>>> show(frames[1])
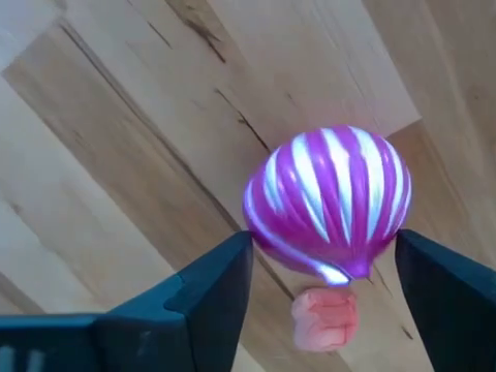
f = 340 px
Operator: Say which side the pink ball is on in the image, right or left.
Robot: Right
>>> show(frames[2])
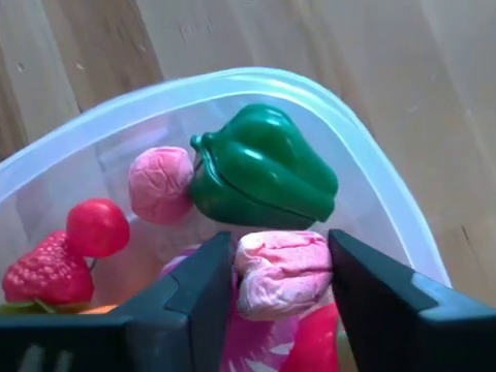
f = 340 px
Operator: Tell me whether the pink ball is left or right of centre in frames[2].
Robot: Left
